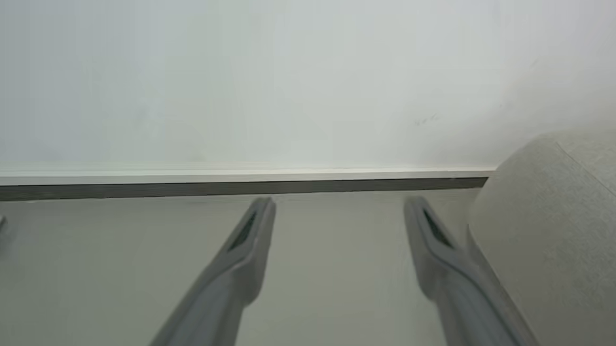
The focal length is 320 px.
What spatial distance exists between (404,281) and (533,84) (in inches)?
20.47

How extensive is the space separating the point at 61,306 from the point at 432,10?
0.787 meters

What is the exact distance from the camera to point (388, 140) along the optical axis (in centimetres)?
71.6

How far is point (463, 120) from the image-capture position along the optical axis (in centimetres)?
70.8

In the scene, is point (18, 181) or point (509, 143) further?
point (509, 143)

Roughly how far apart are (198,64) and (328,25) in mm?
228

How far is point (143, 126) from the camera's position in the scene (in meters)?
0.609

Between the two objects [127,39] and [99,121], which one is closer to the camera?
[127,39]

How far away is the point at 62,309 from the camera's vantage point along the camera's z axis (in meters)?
0.515

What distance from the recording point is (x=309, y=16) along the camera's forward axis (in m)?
0.526

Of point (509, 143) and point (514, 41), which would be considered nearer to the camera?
point (514, 41)

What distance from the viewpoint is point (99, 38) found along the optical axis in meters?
0.506

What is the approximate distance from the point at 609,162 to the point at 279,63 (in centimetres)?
52.5

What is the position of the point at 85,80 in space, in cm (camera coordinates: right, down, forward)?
(-36.3, -15.1, 54.3)

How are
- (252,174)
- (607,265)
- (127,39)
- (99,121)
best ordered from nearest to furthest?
(607,265)
(127,39)
(99,121)
(252,174)

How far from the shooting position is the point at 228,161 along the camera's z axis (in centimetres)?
68.9

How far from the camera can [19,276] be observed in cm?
54.9

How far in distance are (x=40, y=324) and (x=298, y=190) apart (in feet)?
1.679

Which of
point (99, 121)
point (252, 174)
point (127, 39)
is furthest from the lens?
point (252, 174)

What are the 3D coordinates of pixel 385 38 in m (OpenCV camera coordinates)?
(0.139, -0.240, 0.564)

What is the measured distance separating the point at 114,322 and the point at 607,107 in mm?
1164

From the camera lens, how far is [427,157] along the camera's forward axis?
30.29 inches

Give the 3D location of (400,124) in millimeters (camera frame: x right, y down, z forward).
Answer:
(204, -106, 691)
